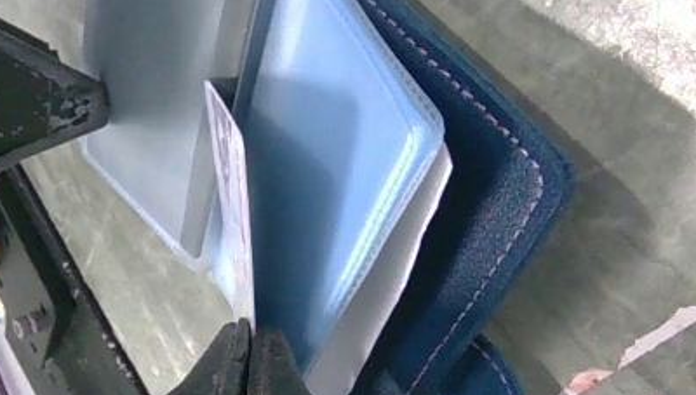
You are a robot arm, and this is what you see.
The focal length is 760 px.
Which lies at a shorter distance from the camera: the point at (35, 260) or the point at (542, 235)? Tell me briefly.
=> The point at (542, 235).
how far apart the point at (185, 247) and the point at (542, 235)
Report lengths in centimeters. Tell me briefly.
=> Just about 10.6 centimetres.
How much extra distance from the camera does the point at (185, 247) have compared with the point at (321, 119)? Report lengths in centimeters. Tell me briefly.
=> Roughly 5.5 centimetres farther from the camera.
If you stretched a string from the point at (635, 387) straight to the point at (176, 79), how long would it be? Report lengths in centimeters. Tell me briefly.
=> Roughly 11.7 centimetres in a straight line.
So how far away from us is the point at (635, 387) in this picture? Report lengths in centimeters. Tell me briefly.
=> Approximately 13.4 centimetres.
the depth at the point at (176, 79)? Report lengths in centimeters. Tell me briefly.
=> Maybe 17.7 centimetres.
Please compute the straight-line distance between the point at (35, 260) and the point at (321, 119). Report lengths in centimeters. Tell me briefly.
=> It's about 23.3 centimetres.
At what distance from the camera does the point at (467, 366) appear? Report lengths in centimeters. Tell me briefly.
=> It's about 14.8 centimetres away.
